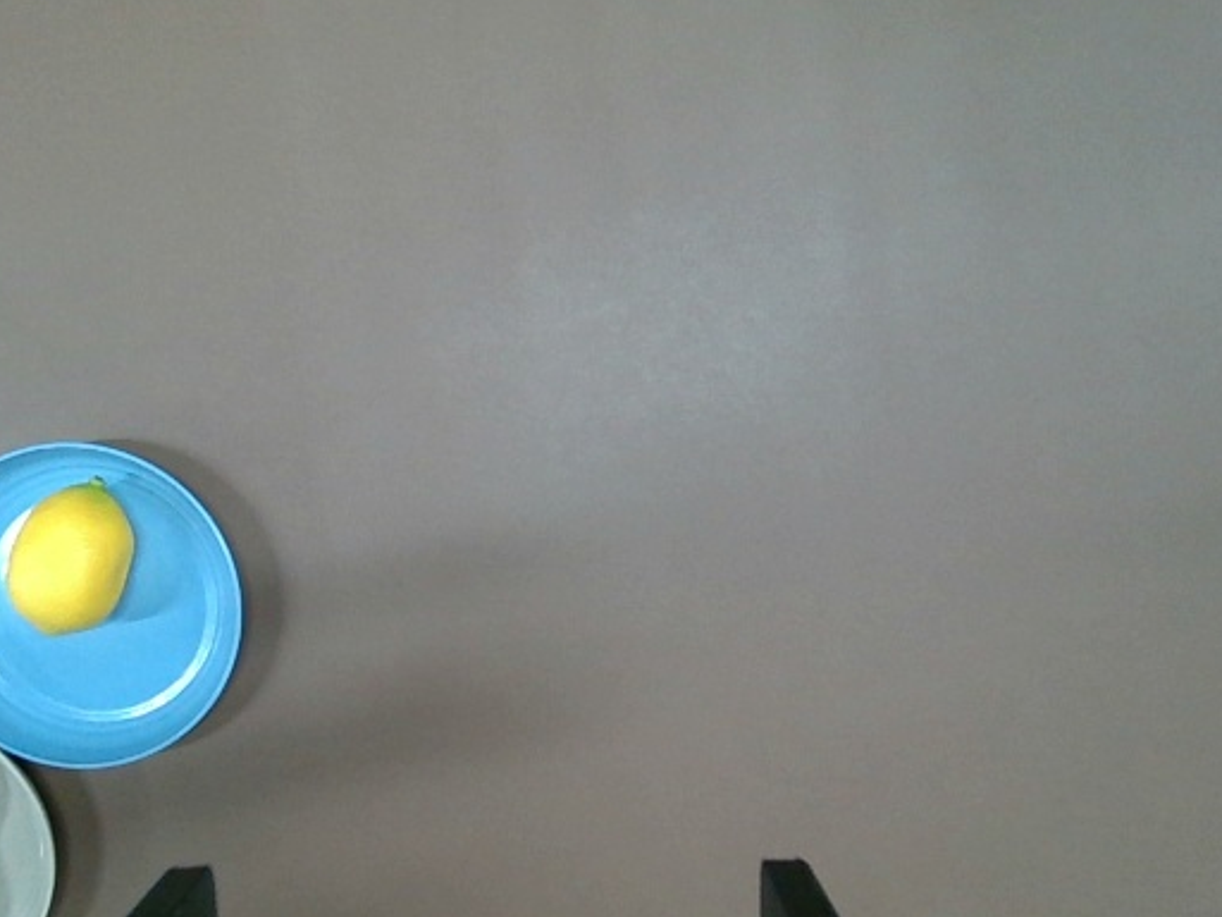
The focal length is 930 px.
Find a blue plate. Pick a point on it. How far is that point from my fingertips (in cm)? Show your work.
Where the fingertips would meet: pixel (492, 875), depth ≈ 16.4 cm
Blue plate: pixel (103, 696), depth ≈ 55.9 cm
Forward = object depth − fingertip depth = 55.9 − 16.4 = 39.5 cm
Right of the fingertips ≈ -26.2 cm
Down from the fingertips ≈ 3.6 cm
Straight-line distance = √(forward² + right² + down²) = √(39.5² + (-26.2)² + 3.6²) = 47.5 cm
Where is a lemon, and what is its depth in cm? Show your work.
Pixel: (72, 552)
Opposite edges: (49, 498), (92, 627)
Size in pixels = √((92 − 49)² + (627 − 498)²) = 136 px
Physical size ≈ 7.6 cm
Depth = focal length × physical size ÷ size in pixels = 930 × 7.6 ÷ 136 = 52.0 cm
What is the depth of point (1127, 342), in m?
0.559
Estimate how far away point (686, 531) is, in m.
0.566
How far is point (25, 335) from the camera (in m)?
0.551
